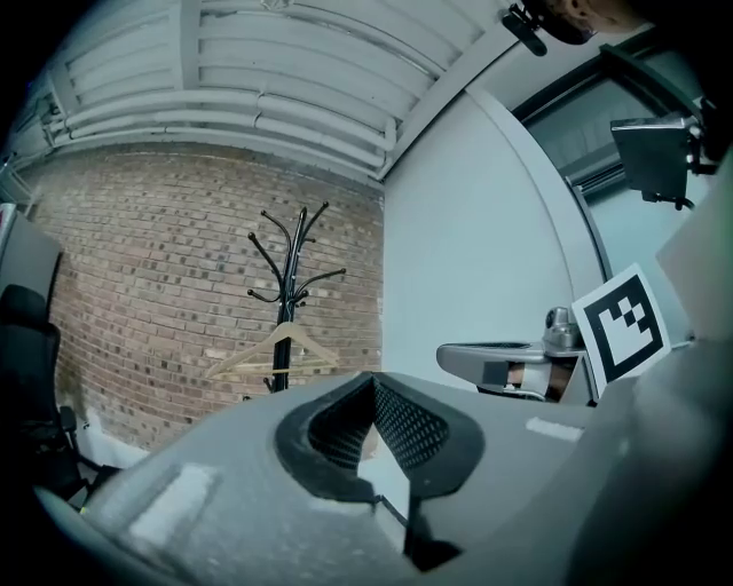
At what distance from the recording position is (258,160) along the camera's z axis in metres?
0.97

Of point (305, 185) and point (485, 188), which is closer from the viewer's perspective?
point (485, 188)

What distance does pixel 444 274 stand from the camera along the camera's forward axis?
2.485ft

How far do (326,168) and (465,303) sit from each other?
4.583 feet

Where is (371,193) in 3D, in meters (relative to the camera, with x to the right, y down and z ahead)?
(0.031, -0.829, 1.373)

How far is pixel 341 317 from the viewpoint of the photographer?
1045 mm

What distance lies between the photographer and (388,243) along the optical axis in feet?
4.11

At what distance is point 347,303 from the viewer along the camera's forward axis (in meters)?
1.08

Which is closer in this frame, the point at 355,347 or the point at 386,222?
the point at 355,347

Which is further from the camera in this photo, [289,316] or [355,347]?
[355,347]

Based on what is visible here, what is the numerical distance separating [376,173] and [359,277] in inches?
33.34

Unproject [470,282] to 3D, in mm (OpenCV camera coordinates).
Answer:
(406, -33, 630)

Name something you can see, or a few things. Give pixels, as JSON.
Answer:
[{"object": "wooden clothes hanger", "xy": [282, 333]}]

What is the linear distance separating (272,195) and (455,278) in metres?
1.20

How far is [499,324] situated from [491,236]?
1.075ft

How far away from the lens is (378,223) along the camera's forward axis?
4.371ft

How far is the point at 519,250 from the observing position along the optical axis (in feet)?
1.51

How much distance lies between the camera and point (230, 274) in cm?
79.9
